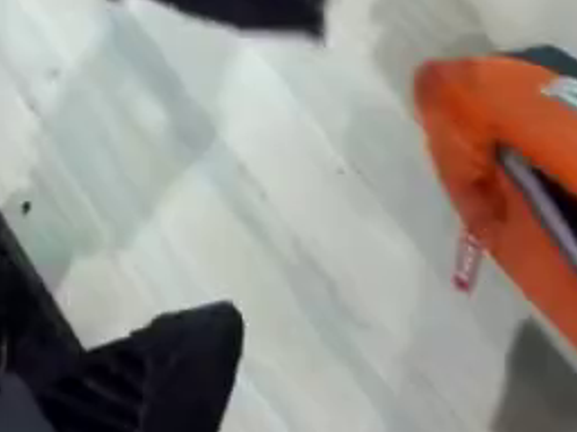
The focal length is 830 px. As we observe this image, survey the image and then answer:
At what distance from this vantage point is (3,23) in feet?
1.846

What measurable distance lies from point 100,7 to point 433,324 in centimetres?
28.0

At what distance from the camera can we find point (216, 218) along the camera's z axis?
459 millimetres

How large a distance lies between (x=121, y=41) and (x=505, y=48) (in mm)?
236

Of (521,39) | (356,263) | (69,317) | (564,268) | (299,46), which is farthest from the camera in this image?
(69,317)

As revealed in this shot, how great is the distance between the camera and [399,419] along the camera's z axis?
38.8 centimetres

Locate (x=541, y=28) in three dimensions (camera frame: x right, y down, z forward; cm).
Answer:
(11.4, -8.5, 36.5)

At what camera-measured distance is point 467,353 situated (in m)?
0.372

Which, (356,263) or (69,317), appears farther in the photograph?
(69,317)

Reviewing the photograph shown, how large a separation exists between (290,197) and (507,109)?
0.175m

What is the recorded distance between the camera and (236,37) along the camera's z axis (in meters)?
0.460

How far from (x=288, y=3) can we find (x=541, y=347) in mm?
196

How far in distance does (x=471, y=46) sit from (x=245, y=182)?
14.1cm

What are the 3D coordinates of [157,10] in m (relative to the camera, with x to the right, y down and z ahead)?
(-0.071, -0.115, 0.492)

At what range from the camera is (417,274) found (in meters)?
0.389

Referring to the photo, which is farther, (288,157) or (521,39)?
(288,157)

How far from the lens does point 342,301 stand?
1.347 ft

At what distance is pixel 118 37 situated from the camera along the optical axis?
1.665 feet

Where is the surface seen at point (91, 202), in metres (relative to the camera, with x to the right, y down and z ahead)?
(-0.112, -0.007, 0.510)

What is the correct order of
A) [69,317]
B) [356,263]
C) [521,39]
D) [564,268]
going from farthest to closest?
1. [69,317]
2. [356,263]
3. [521,39]
4. [564,268]

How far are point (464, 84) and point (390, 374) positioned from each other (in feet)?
0.532

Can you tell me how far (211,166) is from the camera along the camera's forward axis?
46.3cm
